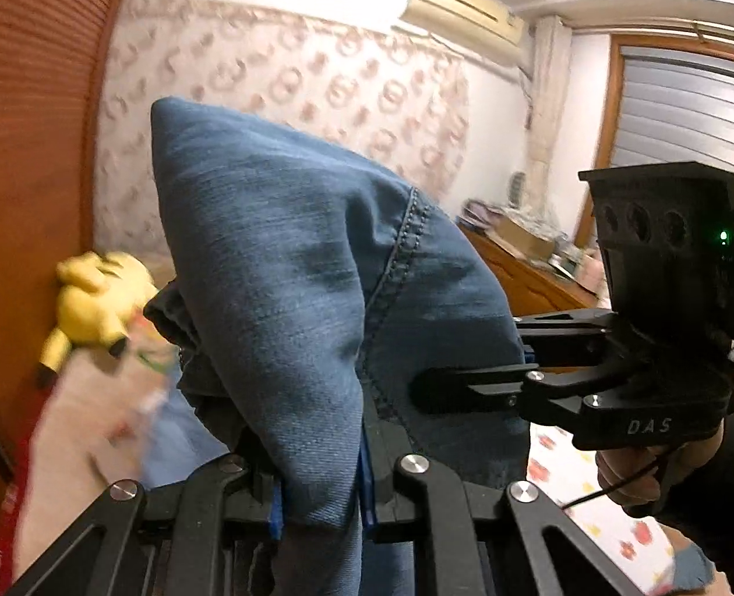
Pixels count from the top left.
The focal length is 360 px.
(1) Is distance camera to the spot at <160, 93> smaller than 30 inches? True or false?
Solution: False.
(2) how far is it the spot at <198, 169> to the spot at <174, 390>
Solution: 11.8 inches.
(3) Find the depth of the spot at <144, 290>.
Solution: 33.5 inches.
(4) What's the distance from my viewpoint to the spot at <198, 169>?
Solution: 3.5 inches.
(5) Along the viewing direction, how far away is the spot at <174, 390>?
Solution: 12.5 inches.
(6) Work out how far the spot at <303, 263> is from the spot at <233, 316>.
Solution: 0.9 inches.
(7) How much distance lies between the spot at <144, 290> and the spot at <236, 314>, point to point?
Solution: 37.9 inches.
